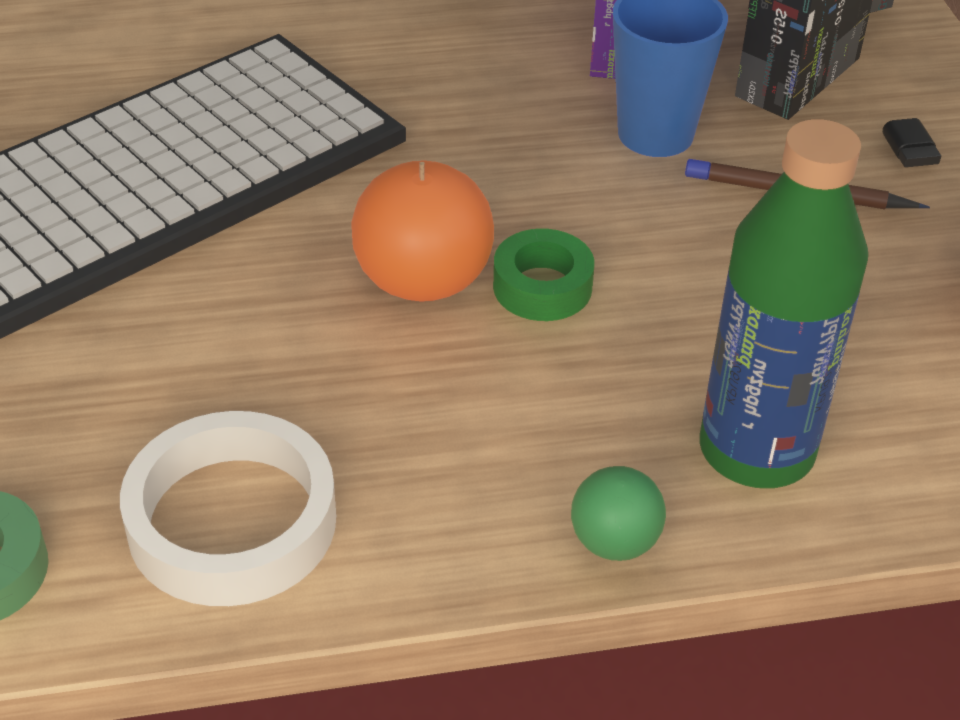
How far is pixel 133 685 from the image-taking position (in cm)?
65.1

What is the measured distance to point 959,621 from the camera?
1.570 m

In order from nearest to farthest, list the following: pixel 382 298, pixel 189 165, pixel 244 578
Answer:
1. pixel 244 578
2. pixel 382 298
3. pixel 189 165

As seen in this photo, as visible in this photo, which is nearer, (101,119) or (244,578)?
(244,578)

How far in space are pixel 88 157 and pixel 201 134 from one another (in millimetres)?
66

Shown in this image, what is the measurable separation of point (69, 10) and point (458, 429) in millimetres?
458

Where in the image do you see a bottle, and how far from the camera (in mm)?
(786, 314), 651 mm

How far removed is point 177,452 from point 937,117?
52.2 cm

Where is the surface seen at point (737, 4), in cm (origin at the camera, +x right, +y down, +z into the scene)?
(17.5, -24.2, 103.6)

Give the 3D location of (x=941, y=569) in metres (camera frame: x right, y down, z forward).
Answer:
(0.212, 0.096, 0.700)

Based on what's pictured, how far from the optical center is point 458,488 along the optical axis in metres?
0.727

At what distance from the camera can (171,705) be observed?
66.7 cm

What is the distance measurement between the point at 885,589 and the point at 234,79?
19.45 inches

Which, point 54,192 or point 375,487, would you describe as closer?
point 375,487

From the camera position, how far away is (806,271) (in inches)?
25.08

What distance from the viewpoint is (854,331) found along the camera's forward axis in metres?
0.809

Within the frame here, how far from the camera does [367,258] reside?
31.00 inches

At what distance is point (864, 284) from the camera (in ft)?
2.741
